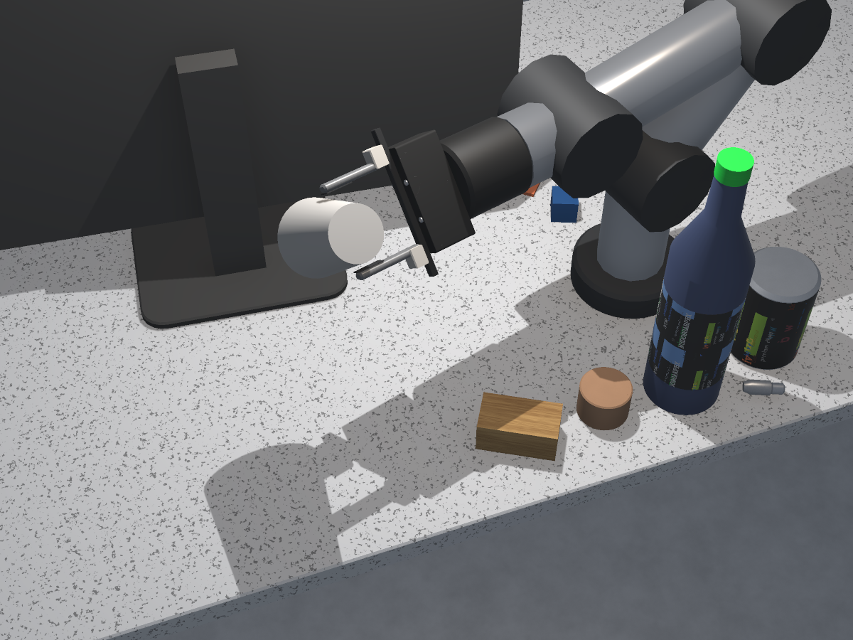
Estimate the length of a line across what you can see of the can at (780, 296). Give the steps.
True size ≈ 12.5 cm
Opposite edges: (764, 369), (791, 249)
Size in pixels = √((791 - 764)² + (369 - 249)²) = 123 px
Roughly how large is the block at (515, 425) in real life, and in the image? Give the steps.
True size ≈ 7.7 cm
Opposite edges: (478, 420), (559, 432)
Size in pixels = √((559 - 478)² + (432 - 420)²) = 82 px
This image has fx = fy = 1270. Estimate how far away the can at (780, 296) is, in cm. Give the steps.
Depth = focal length · true size / size in pixels = 1270 · 12.5 / 123 = 129.1 cm
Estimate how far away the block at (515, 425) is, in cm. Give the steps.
Depth = focal length · true size / size in pixels = 1270 · 7.7 / 82 = 119.3 cm
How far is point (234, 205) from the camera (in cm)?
129.0
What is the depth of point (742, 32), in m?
1.143
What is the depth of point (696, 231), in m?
1.102
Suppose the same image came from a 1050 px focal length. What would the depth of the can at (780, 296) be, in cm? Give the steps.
Depth = focal length · true size / size in pixels = 1050 · 12.5 / 123 = 106.7 cm
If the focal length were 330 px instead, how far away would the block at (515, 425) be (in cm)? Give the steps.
Depth = focal length · true size / size in pixels = 330 · 7.7 / 82 = 31.0 cm
